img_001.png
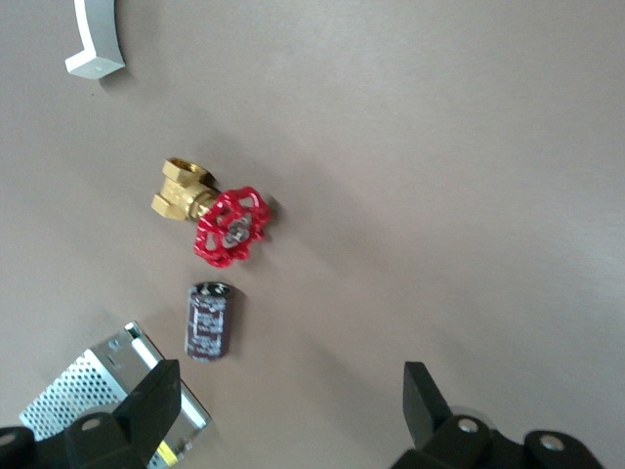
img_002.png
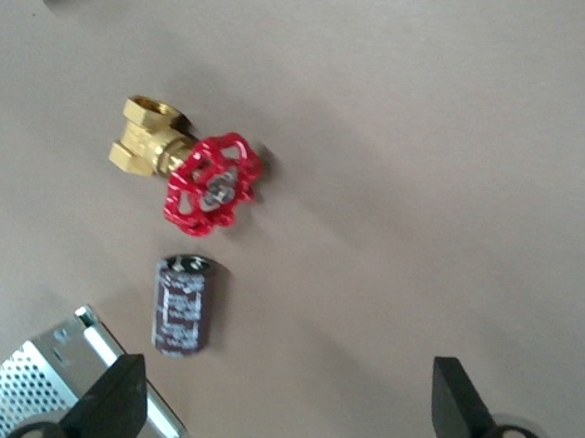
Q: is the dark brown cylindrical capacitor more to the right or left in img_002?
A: left
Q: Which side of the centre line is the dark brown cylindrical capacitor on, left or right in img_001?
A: left
